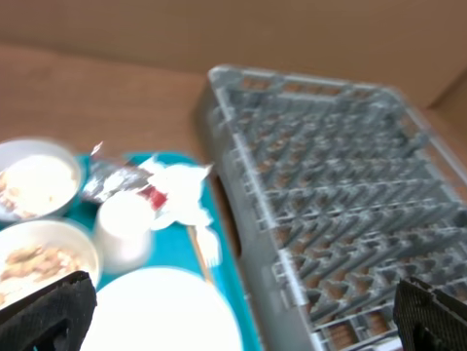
[request] Which direction, left or right, aligns the end effector with the white bowl @ <61, 234>?
[reply] left
[request] distance camera the white bowl @ <61, 234>
[reply] 36.0 centimeters
